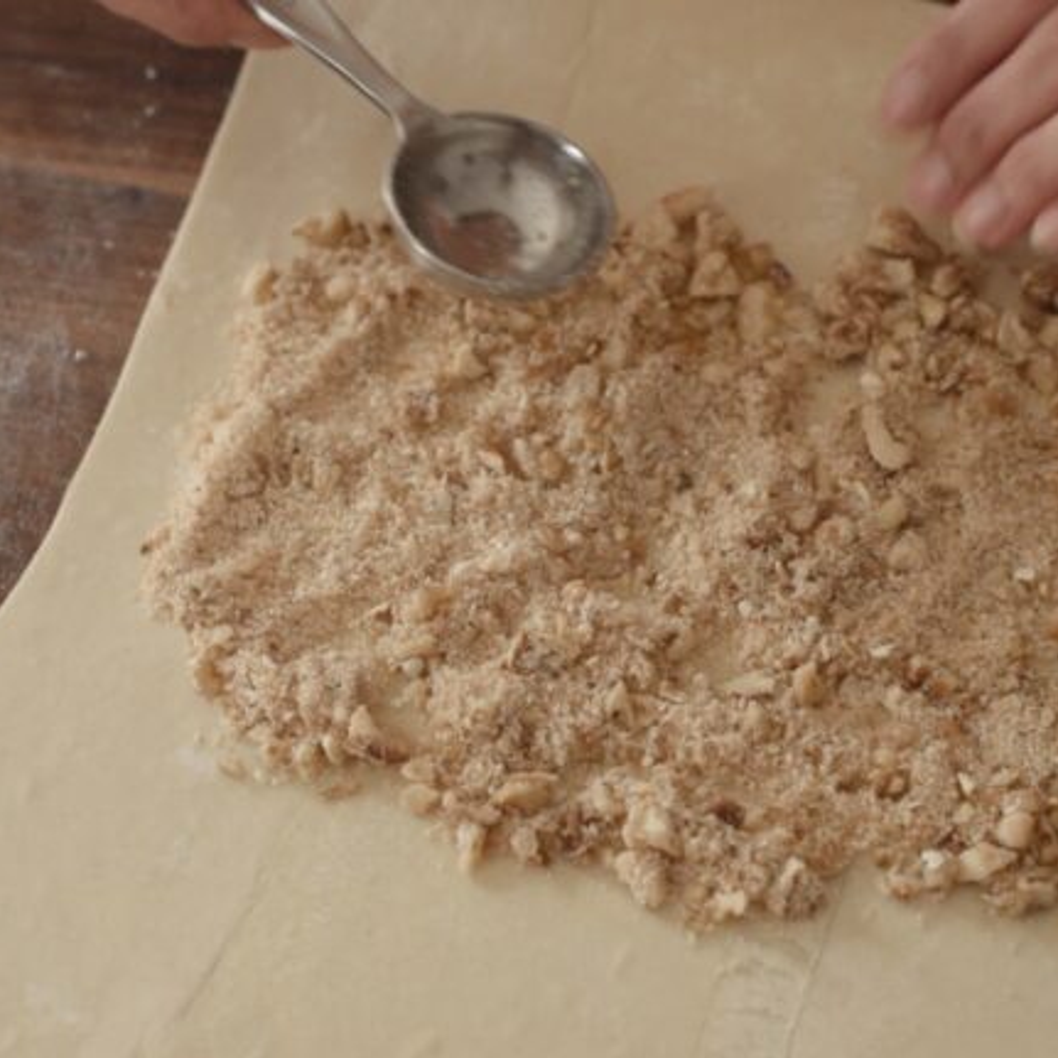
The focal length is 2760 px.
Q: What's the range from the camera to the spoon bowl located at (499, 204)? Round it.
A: Approx. 51 cm.
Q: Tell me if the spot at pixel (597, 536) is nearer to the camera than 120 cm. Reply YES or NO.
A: YES.
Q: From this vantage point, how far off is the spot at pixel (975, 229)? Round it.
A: Approx. 50 cm.
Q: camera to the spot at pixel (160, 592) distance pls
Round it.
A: Approx. 48 cm.
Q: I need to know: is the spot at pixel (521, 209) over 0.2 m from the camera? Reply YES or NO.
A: YES.
